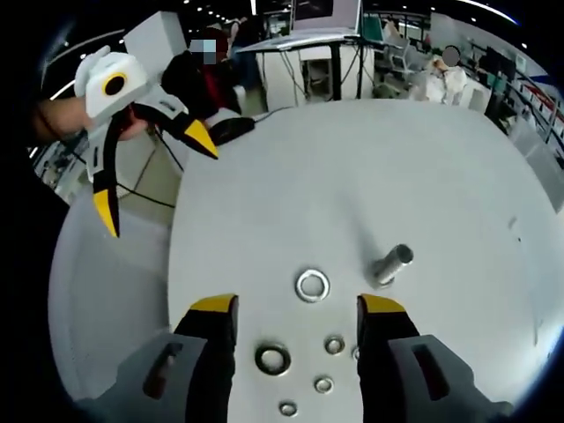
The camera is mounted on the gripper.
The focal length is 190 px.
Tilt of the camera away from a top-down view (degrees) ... 35°
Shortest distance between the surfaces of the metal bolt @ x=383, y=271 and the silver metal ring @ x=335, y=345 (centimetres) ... 6 cm
